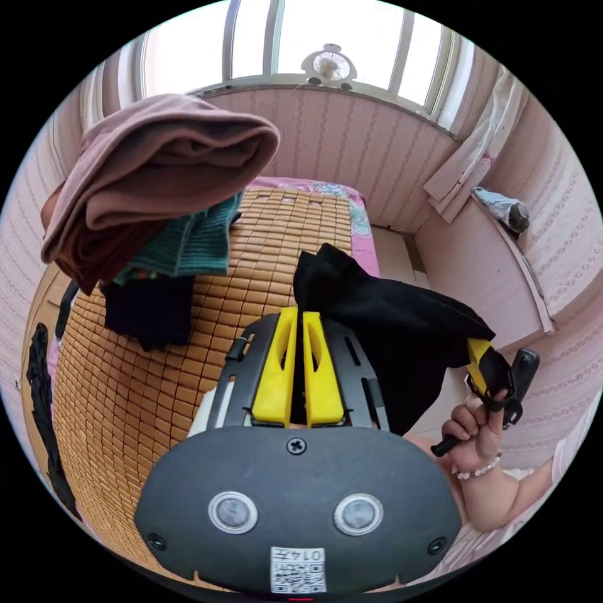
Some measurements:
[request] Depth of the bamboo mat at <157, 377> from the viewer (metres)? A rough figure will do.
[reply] 0.23 meters.
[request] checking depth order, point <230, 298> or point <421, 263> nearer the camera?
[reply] Point <230, 298>.
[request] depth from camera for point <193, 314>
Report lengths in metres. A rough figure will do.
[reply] 0.29 meters.
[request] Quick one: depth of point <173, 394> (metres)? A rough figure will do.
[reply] 0.22 meters.
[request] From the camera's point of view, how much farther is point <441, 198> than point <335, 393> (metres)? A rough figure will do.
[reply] 0.84 meters.
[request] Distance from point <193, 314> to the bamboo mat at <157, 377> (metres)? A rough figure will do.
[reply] 0.13 meters.
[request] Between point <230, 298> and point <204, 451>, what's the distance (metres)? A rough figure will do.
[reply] 0.30 meters.
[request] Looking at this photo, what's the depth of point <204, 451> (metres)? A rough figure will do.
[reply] 0.04 meters.
